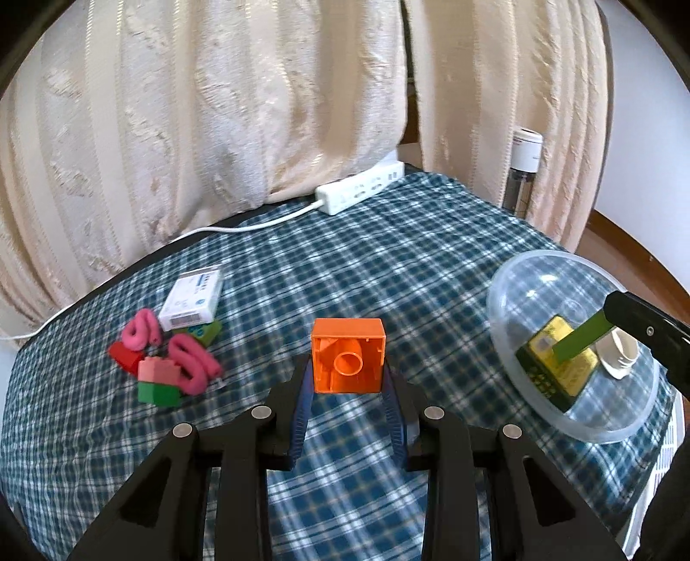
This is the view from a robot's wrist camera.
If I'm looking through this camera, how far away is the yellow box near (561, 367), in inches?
5.6

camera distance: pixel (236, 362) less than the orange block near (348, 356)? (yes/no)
No.

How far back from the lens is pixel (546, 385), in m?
0.147

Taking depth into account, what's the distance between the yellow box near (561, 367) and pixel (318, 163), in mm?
442

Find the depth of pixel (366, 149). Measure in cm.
35.3

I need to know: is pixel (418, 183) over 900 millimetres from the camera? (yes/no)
No.

